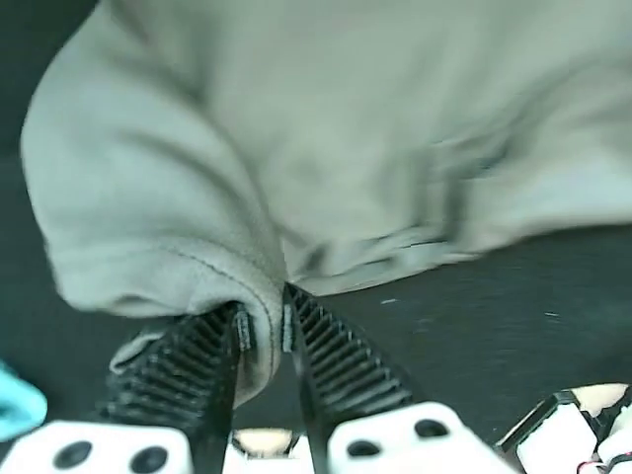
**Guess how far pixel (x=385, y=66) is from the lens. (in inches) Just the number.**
7.6

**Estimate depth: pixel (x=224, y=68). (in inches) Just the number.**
7.5

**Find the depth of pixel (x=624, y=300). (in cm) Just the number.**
23.3

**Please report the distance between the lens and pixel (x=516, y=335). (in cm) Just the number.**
24.0

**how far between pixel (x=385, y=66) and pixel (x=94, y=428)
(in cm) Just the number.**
17.1

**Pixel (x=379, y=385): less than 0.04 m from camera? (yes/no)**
No

